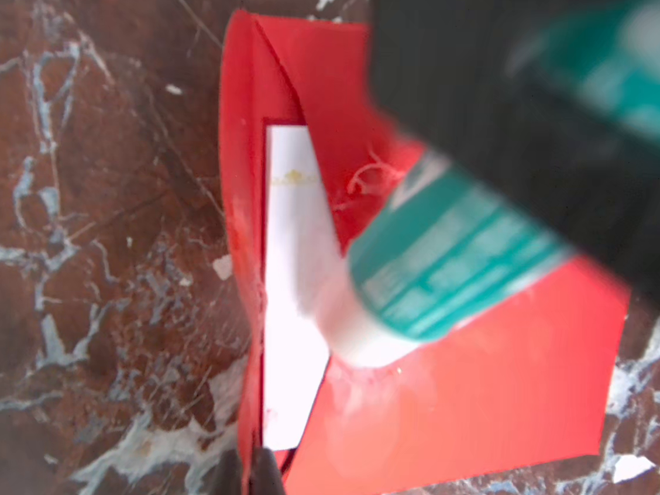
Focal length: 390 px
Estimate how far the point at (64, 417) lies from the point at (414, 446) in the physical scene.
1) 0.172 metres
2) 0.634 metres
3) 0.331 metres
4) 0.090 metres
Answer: 4
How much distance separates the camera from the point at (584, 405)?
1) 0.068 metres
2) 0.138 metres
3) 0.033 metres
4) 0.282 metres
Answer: 2
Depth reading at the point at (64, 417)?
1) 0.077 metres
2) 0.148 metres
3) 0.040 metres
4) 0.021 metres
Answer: 1
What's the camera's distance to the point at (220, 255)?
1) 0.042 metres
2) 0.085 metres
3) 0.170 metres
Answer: 2
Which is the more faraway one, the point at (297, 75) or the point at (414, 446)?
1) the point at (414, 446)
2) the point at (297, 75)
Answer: 1
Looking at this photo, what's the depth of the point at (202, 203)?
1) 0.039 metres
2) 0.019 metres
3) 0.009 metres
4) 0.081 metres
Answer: 4
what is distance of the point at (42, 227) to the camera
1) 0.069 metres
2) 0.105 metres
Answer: 1
